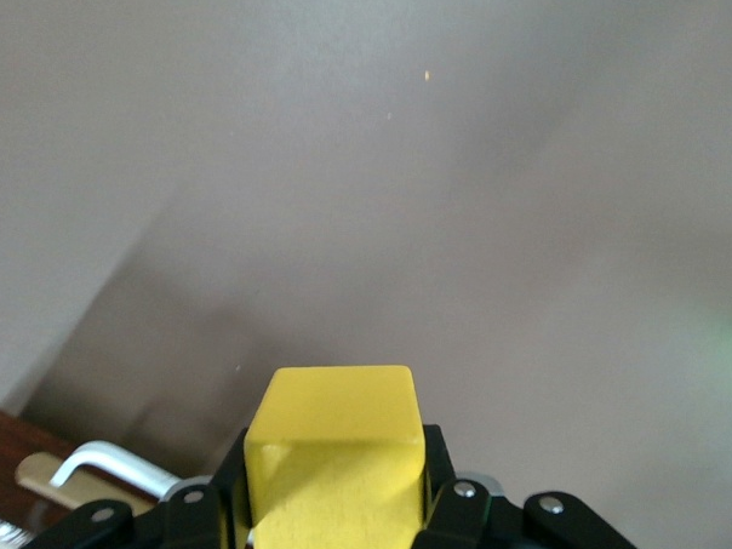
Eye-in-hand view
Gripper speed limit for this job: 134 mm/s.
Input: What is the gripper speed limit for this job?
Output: 134 mm/s
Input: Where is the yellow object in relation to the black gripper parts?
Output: Between the black gripper parts
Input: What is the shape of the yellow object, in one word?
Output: Cube
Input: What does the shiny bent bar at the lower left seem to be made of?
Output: It seems to be made of metal.
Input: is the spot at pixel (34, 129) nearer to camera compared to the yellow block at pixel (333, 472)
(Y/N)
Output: N
